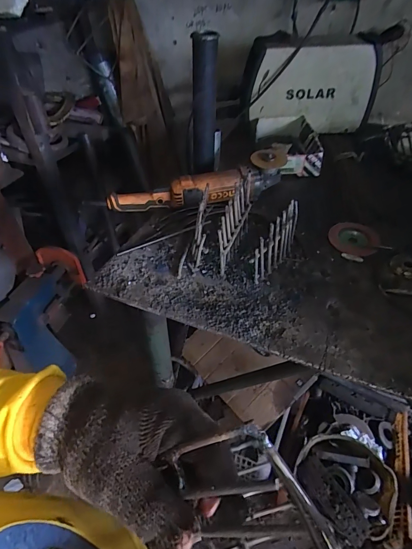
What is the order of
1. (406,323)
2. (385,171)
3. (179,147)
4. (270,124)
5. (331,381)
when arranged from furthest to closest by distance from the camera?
(179,147), (331,381), (270,124), (385,171), (406,323)

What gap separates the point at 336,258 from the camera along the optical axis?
0.641 meters

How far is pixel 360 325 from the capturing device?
1.715ft

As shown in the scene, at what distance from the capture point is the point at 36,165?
3.964 feet

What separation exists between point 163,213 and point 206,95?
0.269m

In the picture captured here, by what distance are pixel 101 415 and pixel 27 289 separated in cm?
118.9

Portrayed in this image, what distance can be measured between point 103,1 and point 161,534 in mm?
1264

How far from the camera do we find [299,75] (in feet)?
2.919

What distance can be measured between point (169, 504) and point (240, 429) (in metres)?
0.060

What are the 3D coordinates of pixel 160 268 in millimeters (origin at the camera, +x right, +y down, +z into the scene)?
(-81, -11, 615)

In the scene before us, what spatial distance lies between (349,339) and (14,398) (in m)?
0.428

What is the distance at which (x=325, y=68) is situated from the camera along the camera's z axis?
876 mm

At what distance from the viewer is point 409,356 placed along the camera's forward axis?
0.474 meters

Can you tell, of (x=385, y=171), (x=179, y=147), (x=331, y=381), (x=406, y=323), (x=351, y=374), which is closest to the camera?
(x=351, y=374)

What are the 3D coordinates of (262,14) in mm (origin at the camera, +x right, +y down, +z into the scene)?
(172, -793, 1063)

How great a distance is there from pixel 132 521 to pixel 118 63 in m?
1.260

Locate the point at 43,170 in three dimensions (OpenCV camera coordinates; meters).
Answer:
(-0.567, -0.363, 1.219)

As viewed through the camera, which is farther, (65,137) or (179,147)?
(179,147)

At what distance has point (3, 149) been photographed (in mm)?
1185

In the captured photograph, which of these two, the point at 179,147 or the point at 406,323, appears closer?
the point at 406,323

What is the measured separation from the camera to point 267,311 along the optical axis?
1.777 ft

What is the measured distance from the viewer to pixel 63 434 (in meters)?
0.230

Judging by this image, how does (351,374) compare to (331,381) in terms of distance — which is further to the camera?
(331,381)
